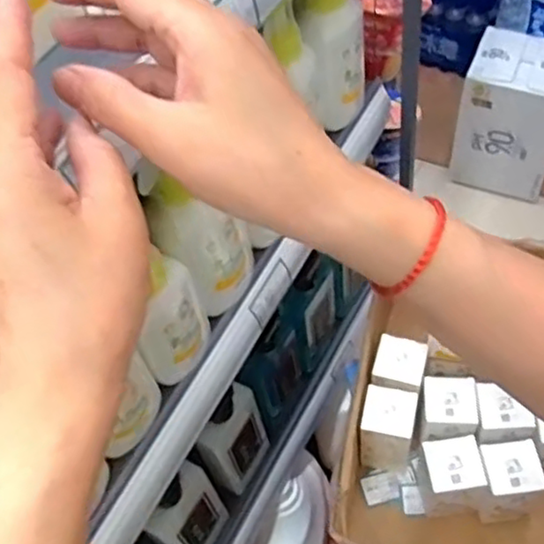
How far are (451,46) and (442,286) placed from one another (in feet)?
6.935

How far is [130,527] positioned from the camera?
53.2 cm

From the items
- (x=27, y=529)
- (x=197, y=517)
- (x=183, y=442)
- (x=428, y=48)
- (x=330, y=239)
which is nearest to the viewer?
(x=27, y=529)

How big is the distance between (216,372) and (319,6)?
0.341m

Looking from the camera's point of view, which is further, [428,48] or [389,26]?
[428,48]

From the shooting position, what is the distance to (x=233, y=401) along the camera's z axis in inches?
29.23

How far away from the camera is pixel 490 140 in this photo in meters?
1.784

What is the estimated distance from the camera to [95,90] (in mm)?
260

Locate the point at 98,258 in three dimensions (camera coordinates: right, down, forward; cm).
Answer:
(-5.8, -0.4, 22.8)

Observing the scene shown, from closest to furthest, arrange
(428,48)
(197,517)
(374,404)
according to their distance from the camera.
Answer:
(374,404)
(197,517)
(428,48)

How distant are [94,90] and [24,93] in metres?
0.031

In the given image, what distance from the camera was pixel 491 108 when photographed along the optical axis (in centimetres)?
169.8

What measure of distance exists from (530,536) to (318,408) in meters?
0.349

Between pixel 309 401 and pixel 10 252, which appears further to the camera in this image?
pixel 309 401

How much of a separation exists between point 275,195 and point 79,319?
3.19 inches

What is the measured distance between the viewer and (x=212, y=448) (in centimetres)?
74.6

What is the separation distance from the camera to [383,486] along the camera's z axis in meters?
0.721

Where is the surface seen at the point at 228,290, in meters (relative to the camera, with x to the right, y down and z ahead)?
(-0.036, 0.018, 0.580)

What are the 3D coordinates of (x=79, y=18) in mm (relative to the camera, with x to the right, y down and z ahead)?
(-83, -110, 302)

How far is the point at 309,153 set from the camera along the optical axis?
0.808 ft

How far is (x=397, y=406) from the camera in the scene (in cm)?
66.0

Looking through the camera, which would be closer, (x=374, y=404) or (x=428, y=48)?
(x=374, y=404)

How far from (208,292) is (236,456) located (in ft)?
0.988
